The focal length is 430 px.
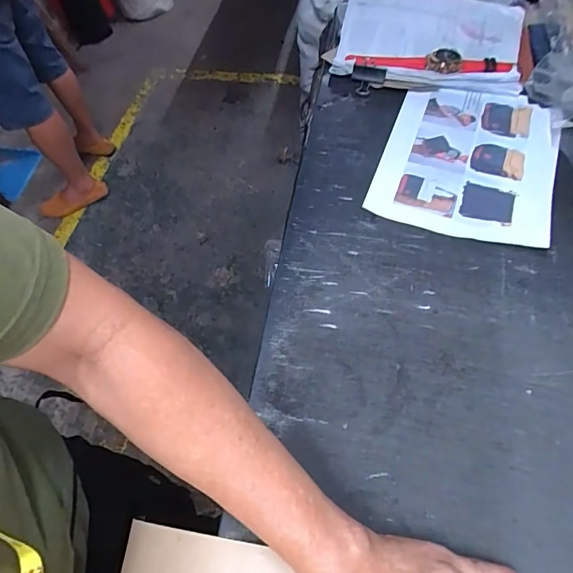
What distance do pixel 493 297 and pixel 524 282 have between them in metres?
0.044

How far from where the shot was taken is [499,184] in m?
0.561

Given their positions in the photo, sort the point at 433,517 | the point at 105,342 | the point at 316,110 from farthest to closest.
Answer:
1. the point at 316,110
2. the point at 433,517
3. the point at 105,342

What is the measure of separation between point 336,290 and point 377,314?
5.2 cm

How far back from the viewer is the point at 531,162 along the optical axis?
1.888 ft

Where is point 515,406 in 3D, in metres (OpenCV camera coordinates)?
(0.221, 0.116, 0.419)

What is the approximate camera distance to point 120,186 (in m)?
1.937

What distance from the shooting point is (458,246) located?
51.2 cm

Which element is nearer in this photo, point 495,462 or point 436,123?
point 495,462

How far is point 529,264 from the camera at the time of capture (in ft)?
1.629

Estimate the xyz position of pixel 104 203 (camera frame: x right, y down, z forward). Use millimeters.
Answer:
(-744, -339, 1763)

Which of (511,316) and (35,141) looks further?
(35,141)

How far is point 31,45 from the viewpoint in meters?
1.499

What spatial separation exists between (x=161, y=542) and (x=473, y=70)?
742mm

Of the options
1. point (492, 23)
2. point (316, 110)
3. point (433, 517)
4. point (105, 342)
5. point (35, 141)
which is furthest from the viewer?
point (35, 141)

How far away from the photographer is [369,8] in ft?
2.444

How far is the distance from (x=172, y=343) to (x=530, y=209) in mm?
464

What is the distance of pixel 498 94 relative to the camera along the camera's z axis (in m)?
0.637

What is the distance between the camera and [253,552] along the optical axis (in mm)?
359

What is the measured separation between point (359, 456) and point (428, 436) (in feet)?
0.226

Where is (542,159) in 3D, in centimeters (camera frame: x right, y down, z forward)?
(34.1, -16.9, 57.5)

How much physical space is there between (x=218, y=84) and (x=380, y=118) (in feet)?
5.893
